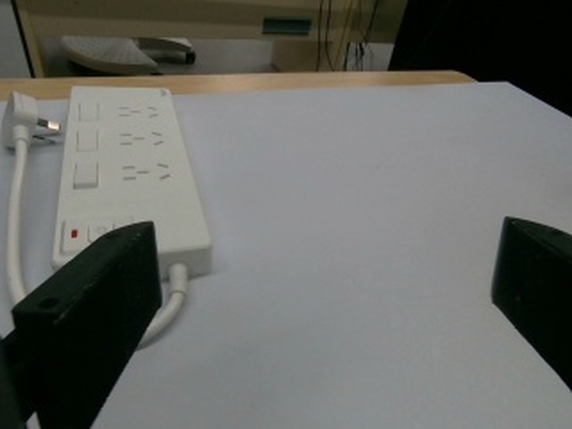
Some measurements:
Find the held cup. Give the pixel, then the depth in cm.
Not in this picture.
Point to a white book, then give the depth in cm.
White book not visible.
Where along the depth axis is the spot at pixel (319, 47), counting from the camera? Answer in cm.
170.1 centimetres.
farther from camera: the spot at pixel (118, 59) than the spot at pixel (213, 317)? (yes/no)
Yes.
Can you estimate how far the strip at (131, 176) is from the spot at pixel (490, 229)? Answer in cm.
29.6 centimetres.
